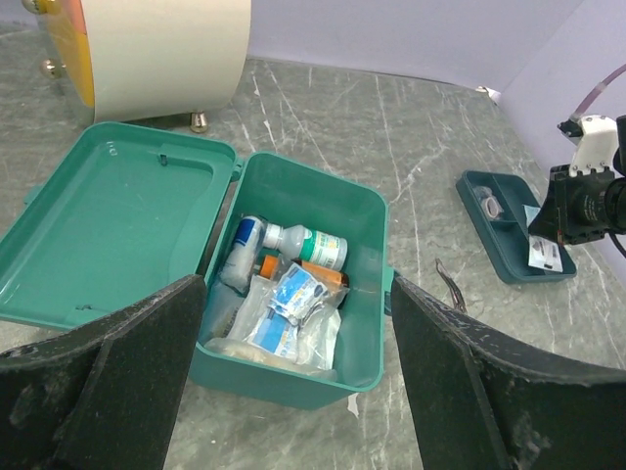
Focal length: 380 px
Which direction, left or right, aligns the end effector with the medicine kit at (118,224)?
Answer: left
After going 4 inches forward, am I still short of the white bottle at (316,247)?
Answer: yes
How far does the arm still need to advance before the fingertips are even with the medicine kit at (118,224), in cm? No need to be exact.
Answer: 15
